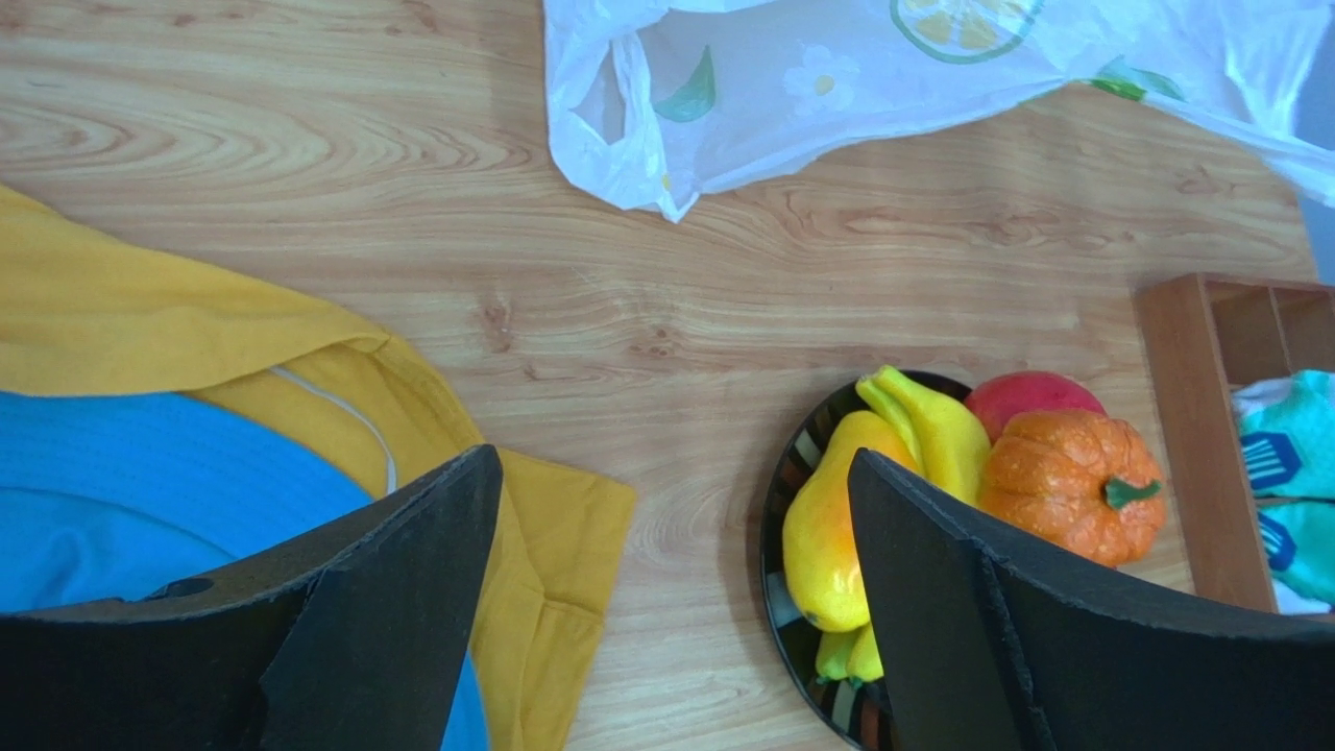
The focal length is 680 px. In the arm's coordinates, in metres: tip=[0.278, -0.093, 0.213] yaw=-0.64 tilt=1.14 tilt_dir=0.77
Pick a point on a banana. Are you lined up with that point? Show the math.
Banana: pixel (947, 429)
Where the gripper would land if it went straight down: (534, 510)
Offset right in the image ≈ 0.207 m
Offset up in the image ≈ 0.045 m
Image right, in the arm's axes = (cos(yaw), sin(yaw)) = (cos(-0.64), sin(-0.64)) = (0.802, -0.597)
Image up, in the arm's axes = (-sin(yaw), cos(yaw)) = (0.597, 0.802)
Move = offset right × image right + offset up × image up = 0.207 × (0.802, -0.597) + 0.045 × (0.597, 0.802) = (0.193, -0.087) m
New position = tip + move = (0.278, -0.093) + (0.193, -0.087) = (0.471, -0.180) m
Length of the move = √(0.193² + (-0.087)²) = 0.212 m
Lined up (within 0.02 m)? 0.212 ≥ 0.02, so no
